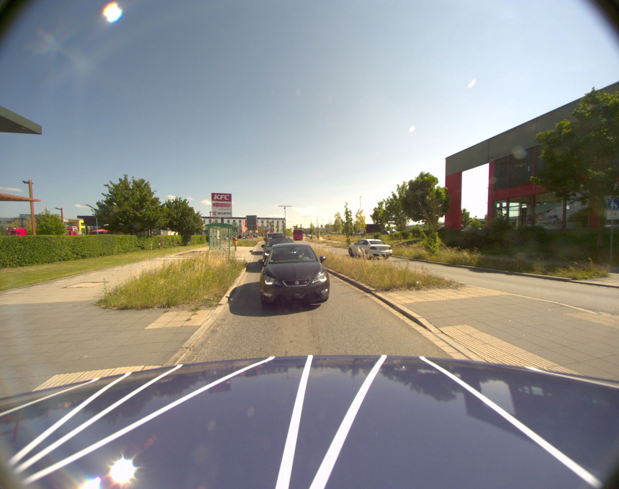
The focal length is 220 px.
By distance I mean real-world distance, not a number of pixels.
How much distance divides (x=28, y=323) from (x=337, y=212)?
54.5 metres

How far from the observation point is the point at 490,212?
81.7 feet

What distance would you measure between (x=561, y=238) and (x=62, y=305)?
87.1ft

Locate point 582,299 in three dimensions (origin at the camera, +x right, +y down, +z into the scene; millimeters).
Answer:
(7149, 1387, 5714)

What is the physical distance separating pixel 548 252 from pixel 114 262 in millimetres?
26729

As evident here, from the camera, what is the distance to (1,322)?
4.31 meters

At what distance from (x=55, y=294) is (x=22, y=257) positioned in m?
6.54

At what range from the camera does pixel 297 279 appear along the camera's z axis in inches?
189

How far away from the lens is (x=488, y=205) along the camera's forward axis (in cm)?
2495

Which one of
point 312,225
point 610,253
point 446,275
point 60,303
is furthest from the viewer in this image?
point 312,225

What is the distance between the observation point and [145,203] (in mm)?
18291

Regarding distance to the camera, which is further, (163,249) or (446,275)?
(163,249)

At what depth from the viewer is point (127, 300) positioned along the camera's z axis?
5.19 meters

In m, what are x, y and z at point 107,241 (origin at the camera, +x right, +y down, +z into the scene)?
(-13.88, -0.38, 14.84)

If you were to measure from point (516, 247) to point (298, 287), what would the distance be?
19.8 metres

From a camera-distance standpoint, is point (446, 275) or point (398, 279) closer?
point (398, 279)

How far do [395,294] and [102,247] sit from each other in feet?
59.8

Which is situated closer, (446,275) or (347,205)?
(446,275)

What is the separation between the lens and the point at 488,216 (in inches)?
986

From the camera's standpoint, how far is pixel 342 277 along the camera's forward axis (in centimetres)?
852

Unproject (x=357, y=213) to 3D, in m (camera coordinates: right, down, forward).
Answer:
(9.33, -6.64, 43.64)

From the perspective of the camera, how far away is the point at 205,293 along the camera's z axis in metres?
6.17

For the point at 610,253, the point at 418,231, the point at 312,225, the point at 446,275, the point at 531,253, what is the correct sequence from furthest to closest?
the point at 312,225
the point at 418,231
the point at 531,253
the point at 610,253
the point at 446,275
